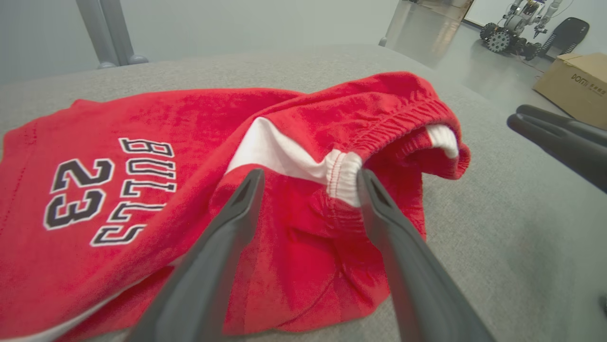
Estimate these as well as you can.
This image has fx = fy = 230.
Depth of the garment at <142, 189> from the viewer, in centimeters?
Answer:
Maybe 11.6 cm.
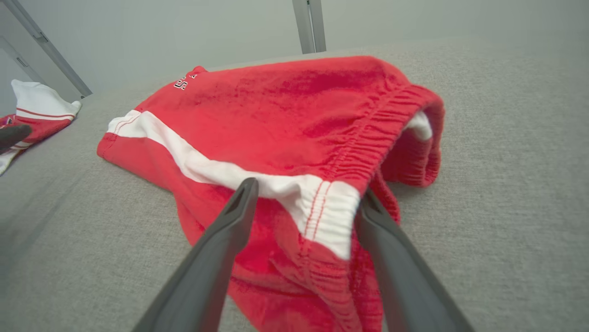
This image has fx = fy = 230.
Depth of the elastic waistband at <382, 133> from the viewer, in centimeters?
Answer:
Maybe 9.3 cm.
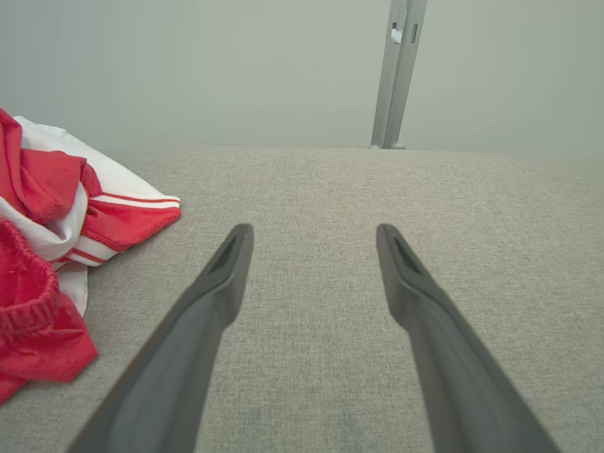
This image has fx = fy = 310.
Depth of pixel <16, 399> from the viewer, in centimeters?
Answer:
Maybe 16.7 cm.
